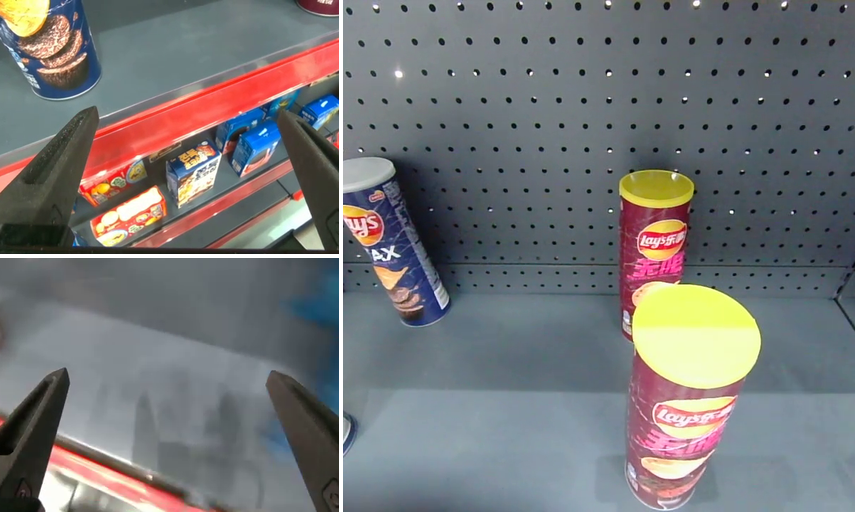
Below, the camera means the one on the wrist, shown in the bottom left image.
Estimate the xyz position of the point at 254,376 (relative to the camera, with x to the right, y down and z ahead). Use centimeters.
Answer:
(8.2, -0.8, 25.6)

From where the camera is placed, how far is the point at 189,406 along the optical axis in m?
0.244

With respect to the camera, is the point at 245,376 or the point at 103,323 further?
the point at 103,323

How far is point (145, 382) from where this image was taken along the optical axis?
25.7 centimetres

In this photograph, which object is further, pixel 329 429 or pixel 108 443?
pixel 108 443

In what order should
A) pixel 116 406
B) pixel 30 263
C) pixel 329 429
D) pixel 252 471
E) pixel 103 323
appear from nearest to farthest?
pixel 329 429 < pixel 252 471 < pixel 116 406 < pixel 103 323 < pixel 30 263

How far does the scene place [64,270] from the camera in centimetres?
33.6

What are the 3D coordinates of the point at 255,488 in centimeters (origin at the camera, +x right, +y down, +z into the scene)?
(6.8, 8.2, 20.9)

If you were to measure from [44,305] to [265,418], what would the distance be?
28.2cm

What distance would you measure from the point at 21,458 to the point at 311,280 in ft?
1.116

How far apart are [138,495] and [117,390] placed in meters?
0.098

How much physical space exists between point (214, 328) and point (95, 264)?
7.28 inches

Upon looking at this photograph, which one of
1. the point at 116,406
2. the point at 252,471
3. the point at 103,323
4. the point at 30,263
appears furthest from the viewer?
the point at 30,263

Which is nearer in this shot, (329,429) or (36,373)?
(329,429)

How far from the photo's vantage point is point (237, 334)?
0.279m

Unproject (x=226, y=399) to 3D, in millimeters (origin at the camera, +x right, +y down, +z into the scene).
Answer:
(53, 14, 246)

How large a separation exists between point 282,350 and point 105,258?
0.827 feet

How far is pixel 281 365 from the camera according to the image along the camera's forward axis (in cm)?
26.1

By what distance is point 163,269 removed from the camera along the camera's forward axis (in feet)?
1.069

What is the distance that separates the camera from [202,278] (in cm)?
31.7

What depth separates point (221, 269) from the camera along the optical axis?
0.321m

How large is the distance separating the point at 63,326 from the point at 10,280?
0.125 meters

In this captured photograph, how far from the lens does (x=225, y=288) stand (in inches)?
12.14
